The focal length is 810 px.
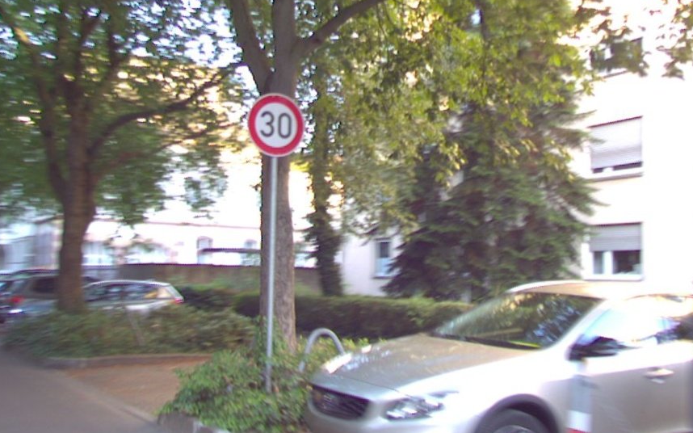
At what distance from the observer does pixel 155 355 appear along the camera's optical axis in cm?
1442

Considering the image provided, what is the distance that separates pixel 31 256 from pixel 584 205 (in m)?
39.7

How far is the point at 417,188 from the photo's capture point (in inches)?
779

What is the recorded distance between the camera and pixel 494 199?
1873 centimetres

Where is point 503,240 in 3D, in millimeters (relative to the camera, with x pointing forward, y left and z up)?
(19801, -3844, -571)

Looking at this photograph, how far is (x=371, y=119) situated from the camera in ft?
39.7

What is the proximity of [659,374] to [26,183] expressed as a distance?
2055 cm

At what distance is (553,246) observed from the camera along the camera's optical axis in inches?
751

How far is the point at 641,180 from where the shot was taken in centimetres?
2160

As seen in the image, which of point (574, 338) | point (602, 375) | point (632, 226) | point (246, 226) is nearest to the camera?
point (602, 375)

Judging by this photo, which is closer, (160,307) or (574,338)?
(574,338)

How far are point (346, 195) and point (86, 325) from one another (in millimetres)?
5175

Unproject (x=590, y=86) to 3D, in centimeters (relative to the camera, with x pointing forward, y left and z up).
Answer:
(1019, -304, 156)

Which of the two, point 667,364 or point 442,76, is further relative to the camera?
point 442,76

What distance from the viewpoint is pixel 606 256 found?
23.0 metres

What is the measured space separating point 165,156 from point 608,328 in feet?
51.1

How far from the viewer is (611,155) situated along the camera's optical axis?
74.4ft

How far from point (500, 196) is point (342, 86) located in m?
6.55

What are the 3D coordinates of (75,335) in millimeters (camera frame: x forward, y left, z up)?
(14164, 4820, -2065)

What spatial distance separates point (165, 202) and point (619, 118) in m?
13.2

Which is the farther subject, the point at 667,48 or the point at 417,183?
the point at 417,183

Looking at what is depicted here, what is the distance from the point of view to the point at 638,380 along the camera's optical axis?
5.82 meters

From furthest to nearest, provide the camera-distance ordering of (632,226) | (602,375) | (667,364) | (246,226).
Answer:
(246,226)
(632,226)
(667,364)
(602,375)
